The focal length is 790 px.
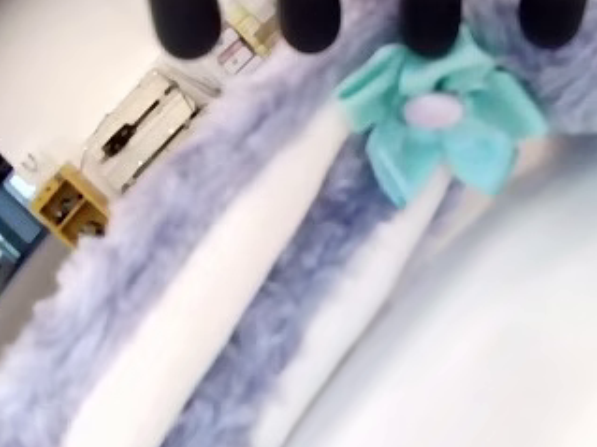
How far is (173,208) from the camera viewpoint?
0.159m

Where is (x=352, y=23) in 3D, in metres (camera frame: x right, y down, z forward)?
(0.011, -0.041, 0.158)

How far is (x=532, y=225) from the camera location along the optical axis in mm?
175

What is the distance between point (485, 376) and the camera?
149mm

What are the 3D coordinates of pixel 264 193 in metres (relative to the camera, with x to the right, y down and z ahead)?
(-0.007, -0.006, 0.160)

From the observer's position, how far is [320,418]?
0.188 metres

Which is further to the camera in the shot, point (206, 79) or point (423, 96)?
point (206, 79)

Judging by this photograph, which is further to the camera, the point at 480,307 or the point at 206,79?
the point at 206,79

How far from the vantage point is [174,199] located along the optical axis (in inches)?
6.27

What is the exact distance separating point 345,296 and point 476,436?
0.058 m

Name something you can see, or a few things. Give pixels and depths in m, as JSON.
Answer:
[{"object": "teal flower", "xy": [438, 113], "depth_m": 0.168}]

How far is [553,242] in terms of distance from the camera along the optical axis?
6.47 inches

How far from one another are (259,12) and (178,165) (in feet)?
17.773

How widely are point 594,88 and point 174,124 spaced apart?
5.328 meters

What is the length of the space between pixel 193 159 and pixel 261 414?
61mm

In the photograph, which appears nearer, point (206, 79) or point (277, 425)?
point (277, 425)

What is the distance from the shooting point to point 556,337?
141mm

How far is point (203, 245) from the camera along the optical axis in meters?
0.157
